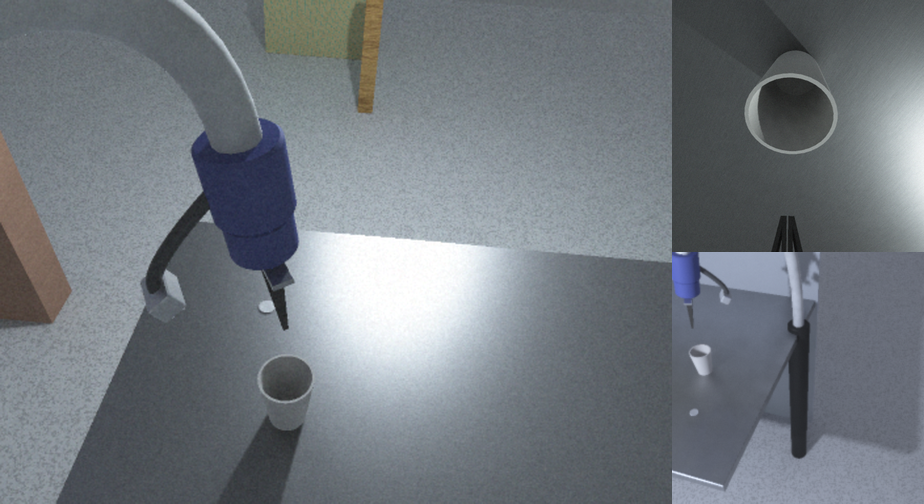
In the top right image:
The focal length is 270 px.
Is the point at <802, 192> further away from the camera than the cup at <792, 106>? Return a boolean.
True
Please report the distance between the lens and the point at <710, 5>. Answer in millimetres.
About 242mm.
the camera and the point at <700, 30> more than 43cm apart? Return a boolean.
False
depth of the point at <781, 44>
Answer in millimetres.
The camera is 259mm from the point at <781, 44>.
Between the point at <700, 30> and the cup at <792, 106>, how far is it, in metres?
Roughly 0.111m.
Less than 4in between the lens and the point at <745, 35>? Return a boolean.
False
